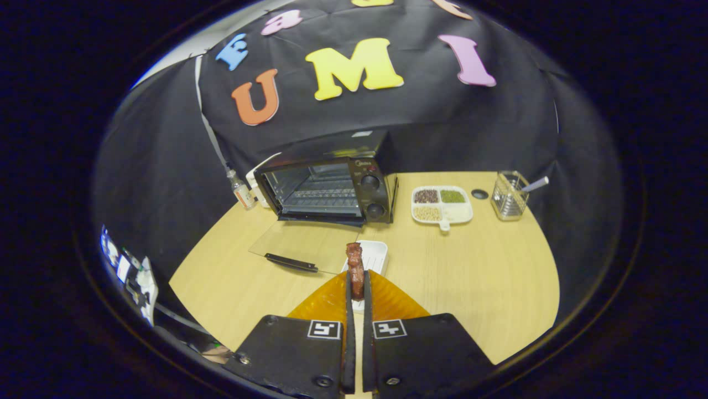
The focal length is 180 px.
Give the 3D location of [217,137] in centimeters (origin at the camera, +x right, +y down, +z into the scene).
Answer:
(-83.8, -47.4, 74.3)

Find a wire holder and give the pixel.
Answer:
(509, 195)

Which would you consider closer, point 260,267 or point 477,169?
point 260,267

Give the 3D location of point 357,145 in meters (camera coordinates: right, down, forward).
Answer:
(-0.003, -0.155, 0.377)

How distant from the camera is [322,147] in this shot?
428 mm

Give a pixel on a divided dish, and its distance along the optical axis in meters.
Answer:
[441, 206], 0.411 meters

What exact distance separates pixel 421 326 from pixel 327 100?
0.742 meters

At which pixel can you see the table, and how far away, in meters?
(487,277), 0.245 meters

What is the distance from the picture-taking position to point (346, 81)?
0.503 metres

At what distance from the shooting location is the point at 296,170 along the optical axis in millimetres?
546

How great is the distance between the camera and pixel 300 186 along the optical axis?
0.566m

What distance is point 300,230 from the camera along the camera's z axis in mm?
475

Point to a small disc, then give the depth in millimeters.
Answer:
[479,194], 438 millimeters

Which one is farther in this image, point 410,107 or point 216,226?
point 216,226

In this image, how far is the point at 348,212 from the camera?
0.438 m

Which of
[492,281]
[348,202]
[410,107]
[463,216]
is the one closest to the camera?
[492,281]

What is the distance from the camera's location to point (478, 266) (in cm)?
27.1

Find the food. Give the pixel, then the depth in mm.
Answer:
[355,269], 134 mm

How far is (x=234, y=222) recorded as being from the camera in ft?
1.935

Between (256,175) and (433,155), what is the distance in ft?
1.946

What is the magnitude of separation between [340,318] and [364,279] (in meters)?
0.051

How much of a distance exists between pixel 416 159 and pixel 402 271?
1.615 feet
